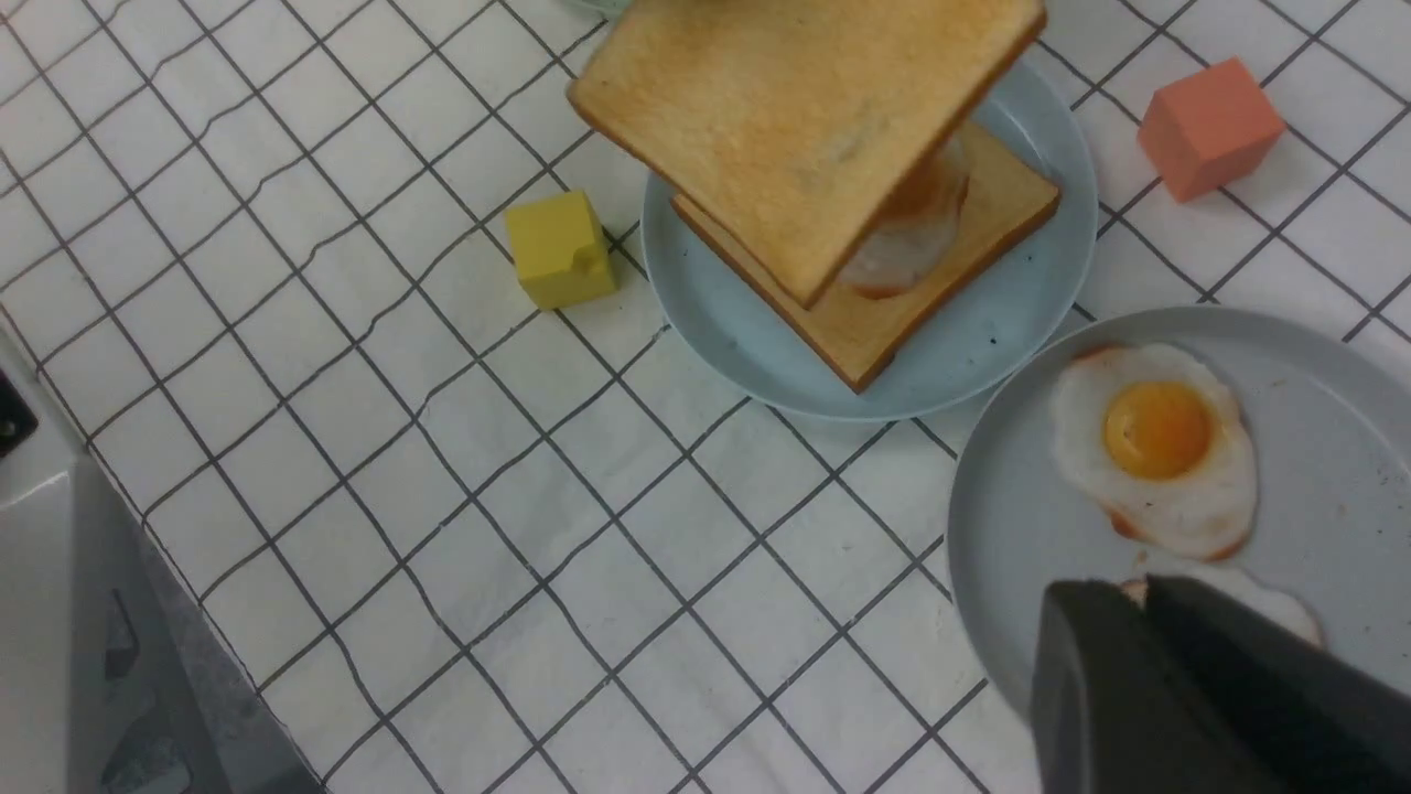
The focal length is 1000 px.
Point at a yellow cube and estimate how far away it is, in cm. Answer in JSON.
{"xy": [556, 229], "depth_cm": 41.5}
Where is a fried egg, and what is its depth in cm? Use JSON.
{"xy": [1153, 450], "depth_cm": 38.0}
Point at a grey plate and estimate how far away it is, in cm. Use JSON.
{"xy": [1325, 404], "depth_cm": 38.3}
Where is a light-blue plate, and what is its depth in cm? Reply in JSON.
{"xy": [992, 326], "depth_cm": 41.2}
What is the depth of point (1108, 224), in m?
0.418
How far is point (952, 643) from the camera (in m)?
0.381
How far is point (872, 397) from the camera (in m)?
0.409
